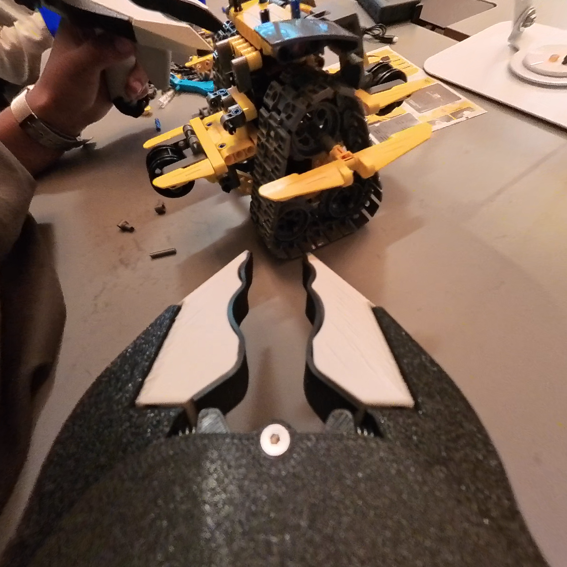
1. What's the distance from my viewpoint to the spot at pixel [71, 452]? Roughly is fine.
5 cm
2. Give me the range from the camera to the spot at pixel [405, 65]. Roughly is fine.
32 cm
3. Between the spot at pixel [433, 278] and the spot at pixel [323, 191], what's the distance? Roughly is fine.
10 cm
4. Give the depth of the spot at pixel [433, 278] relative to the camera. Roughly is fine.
18 cm
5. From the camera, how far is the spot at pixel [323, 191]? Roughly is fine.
18 cm
